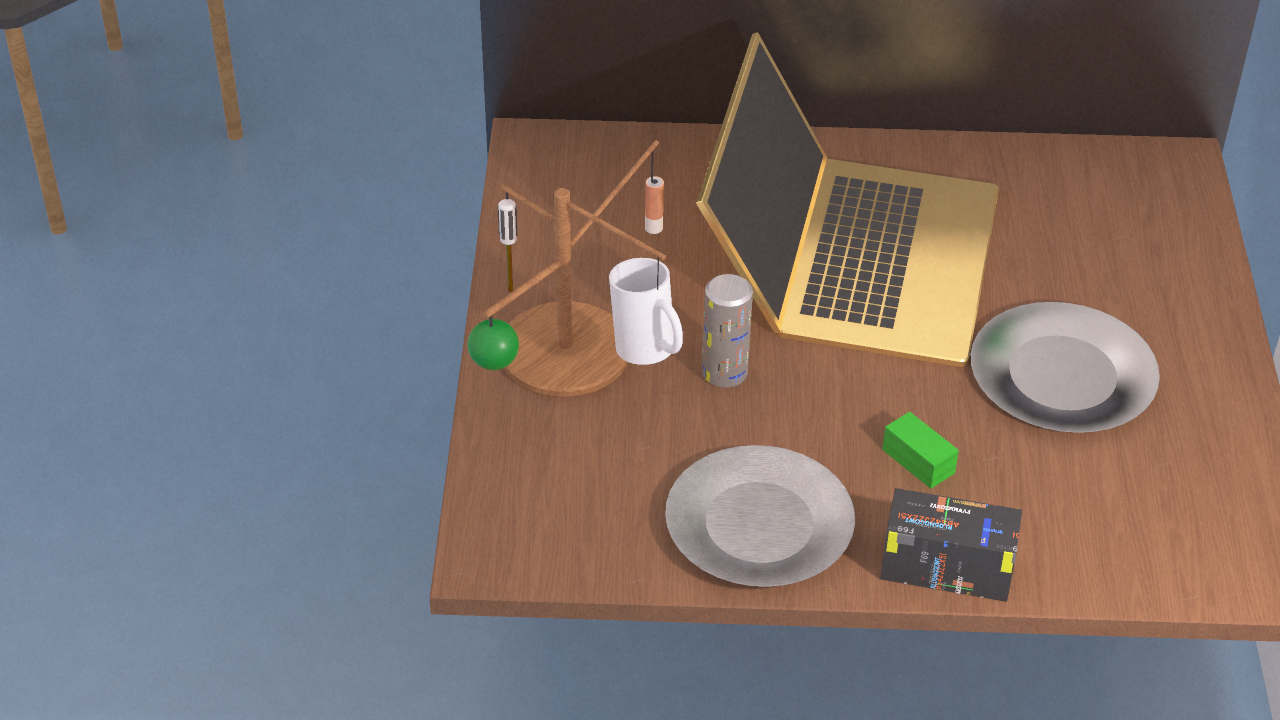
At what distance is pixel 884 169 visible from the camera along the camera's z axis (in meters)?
2.78

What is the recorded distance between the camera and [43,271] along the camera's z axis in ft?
12.26

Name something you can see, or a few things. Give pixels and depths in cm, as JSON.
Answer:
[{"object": "plate", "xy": [1065, 367], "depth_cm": 253.4}]

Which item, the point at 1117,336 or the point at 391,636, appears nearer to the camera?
the point at 1117,336

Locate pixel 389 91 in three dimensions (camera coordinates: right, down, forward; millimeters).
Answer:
(-470, -503, 4108)

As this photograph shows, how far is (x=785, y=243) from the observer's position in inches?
103.39

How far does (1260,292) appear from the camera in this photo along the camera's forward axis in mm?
3727

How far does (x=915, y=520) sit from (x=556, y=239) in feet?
1.66

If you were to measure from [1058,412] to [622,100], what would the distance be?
2.402 feet

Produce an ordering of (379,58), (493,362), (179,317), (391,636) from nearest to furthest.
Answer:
(493,362) → (391,636) → (179,317) → (379,58)

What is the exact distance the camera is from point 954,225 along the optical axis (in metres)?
2.70

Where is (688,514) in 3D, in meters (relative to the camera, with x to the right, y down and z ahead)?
(0.052, 0.166, 2.355)

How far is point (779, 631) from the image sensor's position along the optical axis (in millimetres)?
3188

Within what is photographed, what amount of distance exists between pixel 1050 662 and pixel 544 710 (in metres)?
0.73

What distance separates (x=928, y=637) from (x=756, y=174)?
901mm

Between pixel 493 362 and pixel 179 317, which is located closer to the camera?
pixel 493 362

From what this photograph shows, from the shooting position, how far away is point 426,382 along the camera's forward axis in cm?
355.1

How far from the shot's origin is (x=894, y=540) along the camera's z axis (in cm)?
226.0
